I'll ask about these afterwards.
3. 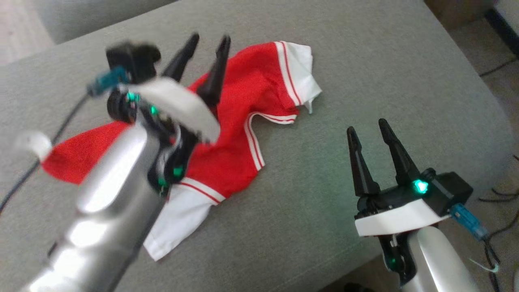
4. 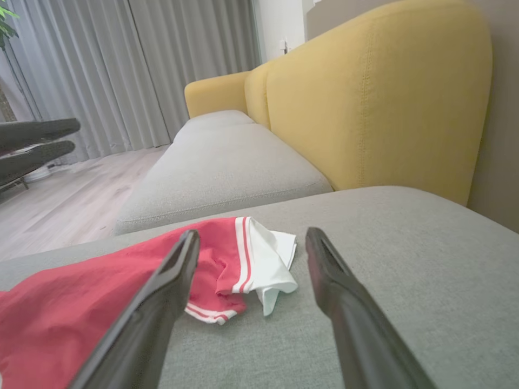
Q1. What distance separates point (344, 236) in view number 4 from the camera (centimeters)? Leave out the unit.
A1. 33.8

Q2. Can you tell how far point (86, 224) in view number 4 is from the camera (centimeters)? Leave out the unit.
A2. 146.6

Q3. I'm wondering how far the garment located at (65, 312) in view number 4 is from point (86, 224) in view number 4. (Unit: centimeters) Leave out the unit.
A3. 149.9

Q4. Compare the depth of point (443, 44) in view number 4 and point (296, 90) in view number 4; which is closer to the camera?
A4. point (443, 44) in view number 4

